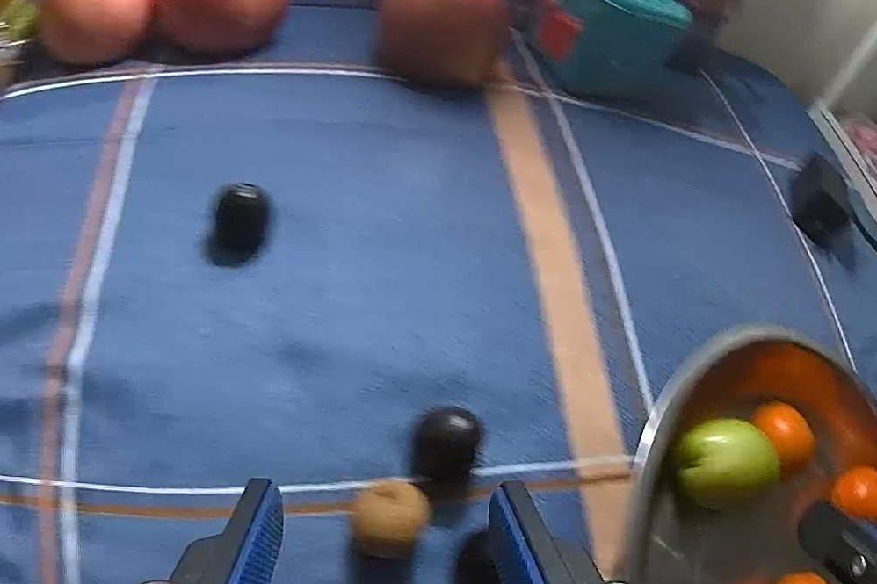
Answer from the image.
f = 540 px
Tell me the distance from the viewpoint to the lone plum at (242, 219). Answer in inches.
The lone plum at (242, 219) sits about 8.1 in away.
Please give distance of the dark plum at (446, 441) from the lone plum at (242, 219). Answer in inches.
Somewhere around 4.6 in.
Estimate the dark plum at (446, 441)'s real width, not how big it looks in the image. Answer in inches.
Best guess: 0.9 in.
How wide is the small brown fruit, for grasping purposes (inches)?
The small brown fruit: about 1.0 in.
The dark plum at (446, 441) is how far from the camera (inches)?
About 6.8 in from the camera.
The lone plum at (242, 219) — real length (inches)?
1.4 in.
